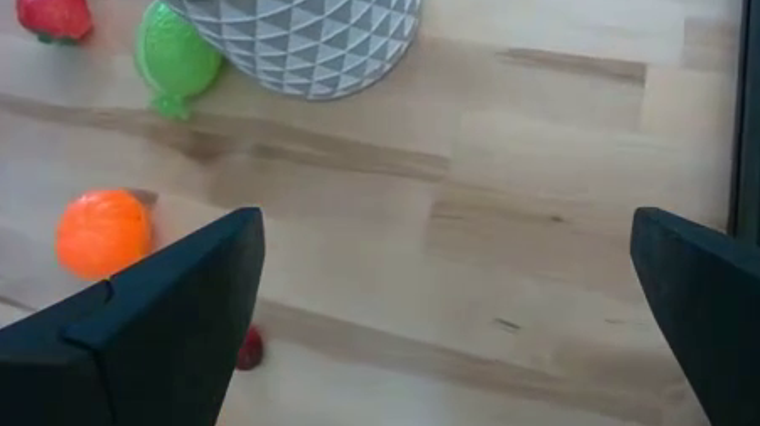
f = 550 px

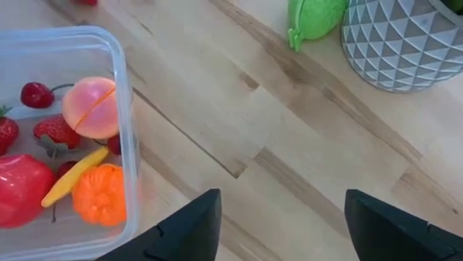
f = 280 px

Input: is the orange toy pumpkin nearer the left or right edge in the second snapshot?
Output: Left.
